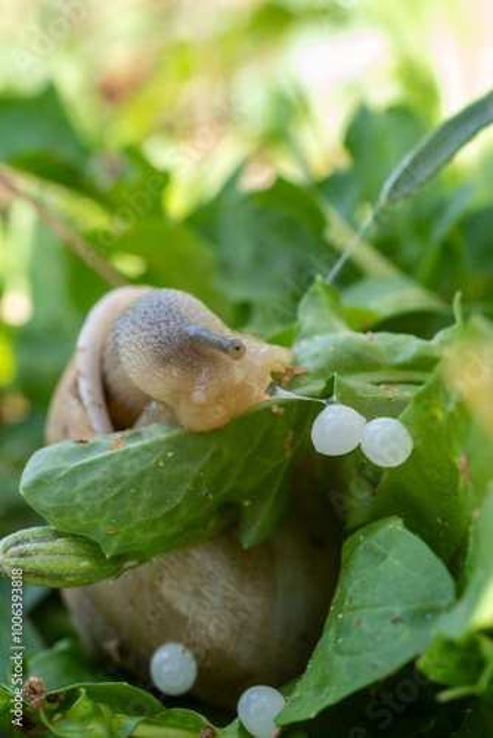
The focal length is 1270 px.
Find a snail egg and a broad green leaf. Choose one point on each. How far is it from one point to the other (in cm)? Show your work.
Snail egg: pixel (337, 430), depth ≈ 11.2 cm
Broad green leaf: pixel (171, 480), depth ≈ 11.8 cm
Difference across the image ≈ 1.6 cm
Depth difference = 11.8 - 11.2 = 0.6 cm
Total distance = sqrt(difference across the image^2 + depth difference^2) = sqrt(1.6^2 + 0.6^2) = 1.7 cm
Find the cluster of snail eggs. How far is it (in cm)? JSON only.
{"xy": [362, 433], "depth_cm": 11.2}
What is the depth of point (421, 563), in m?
0.103
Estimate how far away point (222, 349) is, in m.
0.115
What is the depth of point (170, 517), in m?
0.118
